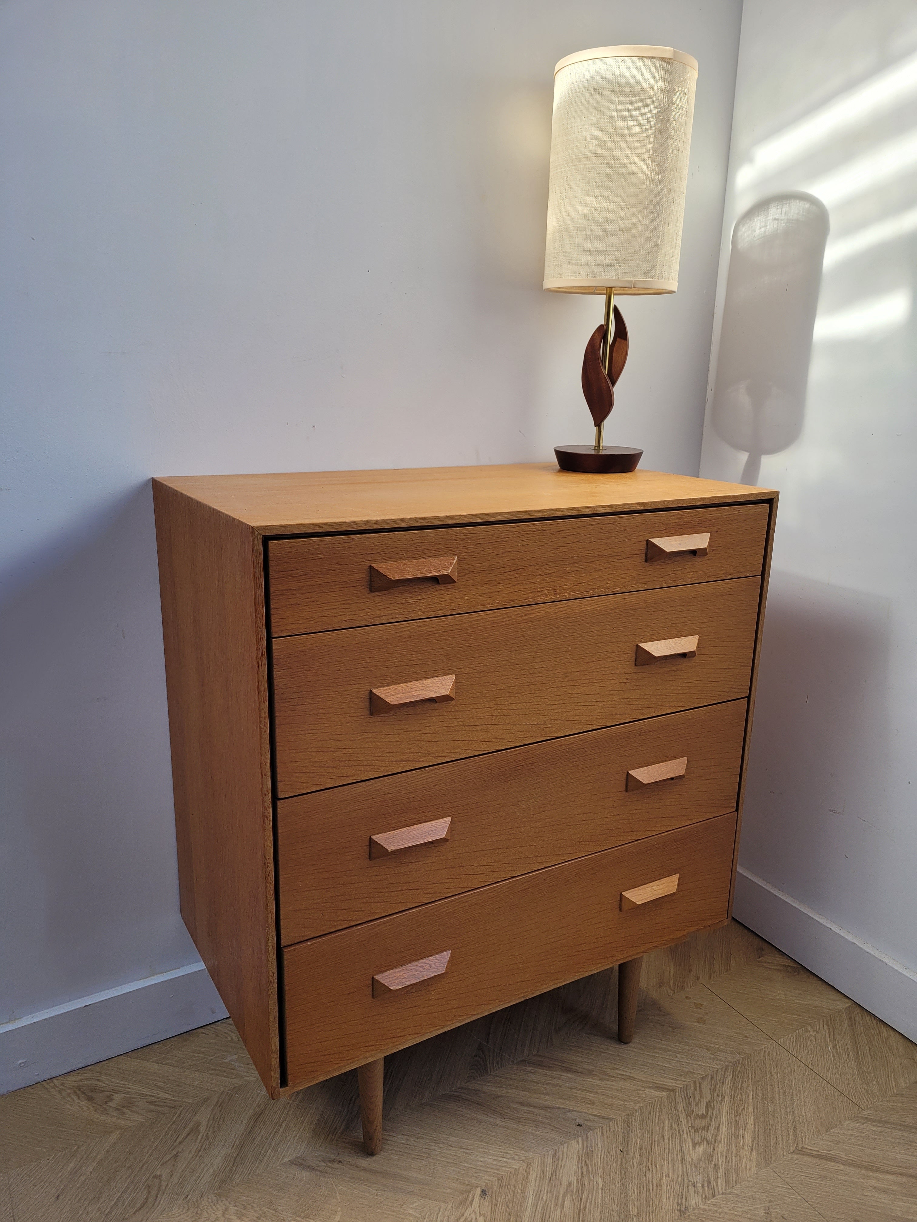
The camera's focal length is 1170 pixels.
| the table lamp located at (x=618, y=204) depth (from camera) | 1.86 m |
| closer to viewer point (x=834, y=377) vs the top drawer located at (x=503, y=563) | the top drawer located at (x=503, y=563) |
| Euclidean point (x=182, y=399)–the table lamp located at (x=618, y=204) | 0.75 m |
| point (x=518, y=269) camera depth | 2.08 m |
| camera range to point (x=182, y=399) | 1.82 m |
